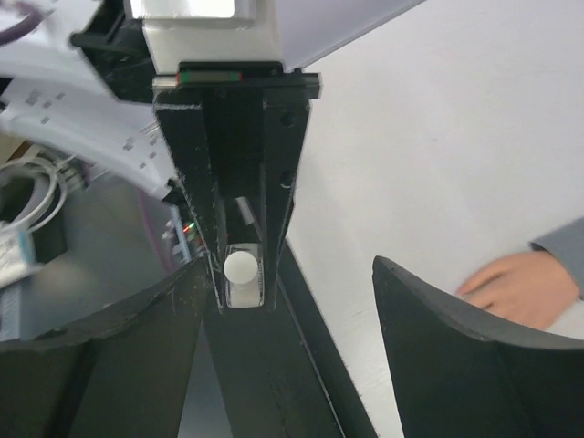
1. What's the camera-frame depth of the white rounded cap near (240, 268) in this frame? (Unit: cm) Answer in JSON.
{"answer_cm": 18.9}
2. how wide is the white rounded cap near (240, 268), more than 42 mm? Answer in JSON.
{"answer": false}
